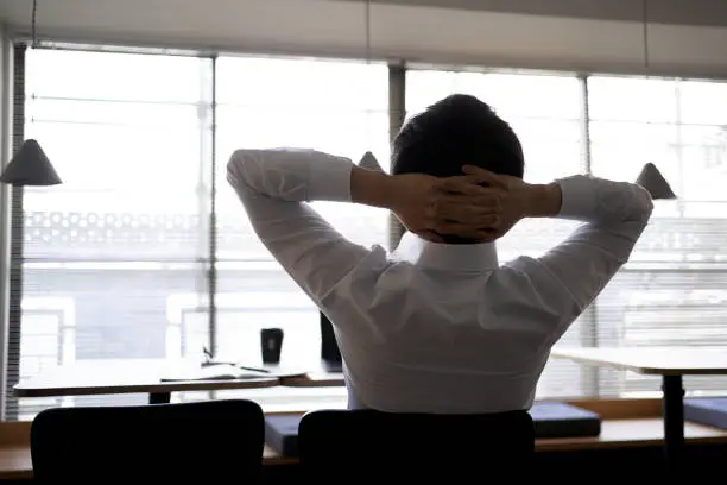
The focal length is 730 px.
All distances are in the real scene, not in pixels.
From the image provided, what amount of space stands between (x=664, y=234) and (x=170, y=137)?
304cm

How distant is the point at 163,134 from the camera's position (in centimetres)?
403

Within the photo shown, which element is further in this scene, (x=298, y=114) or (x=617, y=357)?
(x=298, y=114)

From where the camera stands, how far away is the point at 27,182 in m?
3.07

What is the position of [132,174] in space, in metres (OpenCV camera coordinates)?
(-1.26, -0.37, 3.99)

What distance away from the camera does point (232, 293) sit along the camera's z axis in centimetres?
409

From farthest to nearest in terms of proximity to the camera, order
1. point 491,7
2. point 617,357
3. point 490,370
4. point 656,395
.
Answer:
point 656,395, point 491,7, point 617,357, point 490,370

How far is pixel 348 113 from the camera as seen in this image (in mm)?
4254

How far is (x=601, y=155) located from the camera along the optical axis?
14.9ft

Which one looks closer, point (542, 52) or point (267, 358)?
point (267, 358)

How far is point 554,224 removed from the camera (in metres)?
4.42

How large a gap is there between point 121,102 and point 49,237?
824mm

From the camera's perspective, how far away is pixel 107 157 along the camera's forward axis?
3973 millimetres

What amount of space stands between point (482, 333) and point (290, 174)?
354 mm

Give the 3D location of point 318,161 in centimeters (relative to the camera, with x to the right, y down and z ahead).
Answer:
(-6, -12, 106)

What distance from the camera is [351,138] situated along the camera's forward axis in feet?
13.9

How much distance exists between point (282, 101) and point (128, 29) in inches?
35.5

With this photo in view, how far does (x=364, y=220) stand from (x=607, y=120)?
1692mm

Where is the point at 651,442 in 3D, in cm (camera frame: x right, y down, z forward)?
(145, 101, 367)

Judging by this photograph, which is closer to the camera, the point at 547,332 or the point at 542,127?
the point at 547,332

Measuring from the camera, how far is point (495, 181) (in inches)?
40.5

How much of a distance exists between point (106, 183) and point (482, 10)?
221 centimetres

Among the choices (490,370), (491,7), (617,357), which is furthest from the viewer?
(491,7)
